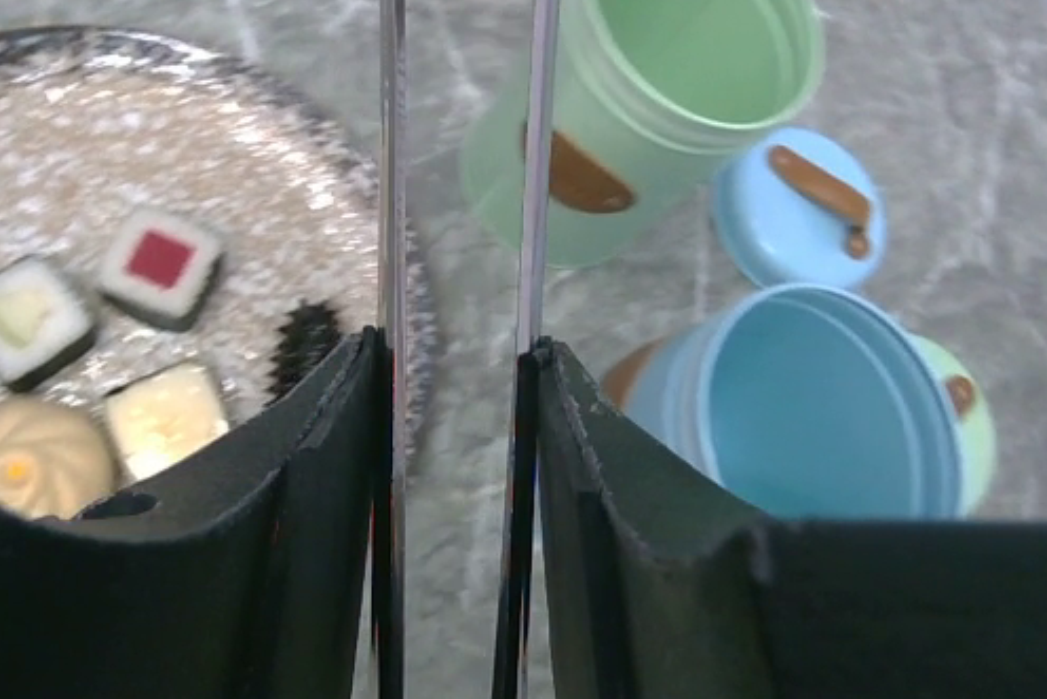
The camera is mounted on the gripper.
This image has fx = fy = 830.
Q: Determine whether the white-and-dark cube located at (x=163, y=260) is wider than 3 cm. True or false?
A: True.
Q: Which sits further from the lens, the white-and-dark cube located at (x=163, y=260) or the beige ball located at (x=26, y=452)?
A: The white-and-dark cube, by depth.
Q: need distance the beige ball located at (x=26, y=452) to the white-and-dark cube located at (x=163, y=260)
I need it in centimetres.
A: 8.8 cm
